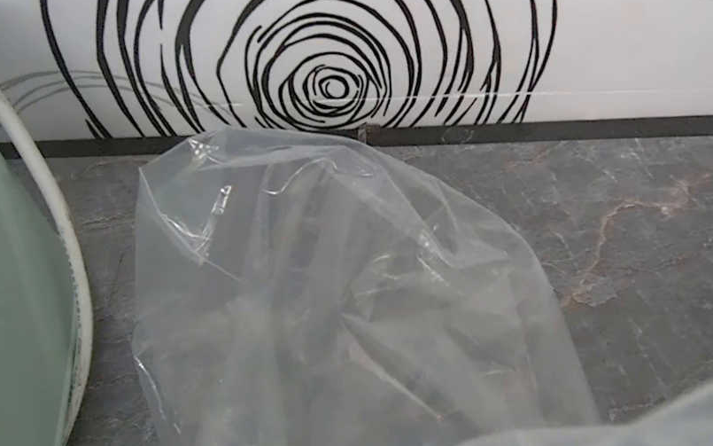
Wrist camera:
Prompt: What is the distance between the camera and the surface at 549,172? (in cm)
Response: 38.9 cm

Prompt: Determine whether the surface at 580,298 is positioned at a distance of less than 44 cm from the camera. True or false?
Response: true

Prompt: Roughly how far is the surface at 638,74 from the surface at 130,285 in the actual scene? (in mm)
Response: 367 mm

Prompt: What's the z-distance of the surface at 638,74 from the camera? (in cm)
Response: 42.1 cm

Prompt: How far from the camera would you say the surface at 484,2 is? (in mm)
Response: 370 mm

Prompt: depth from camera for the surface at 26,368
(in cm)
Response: 25.4 cm

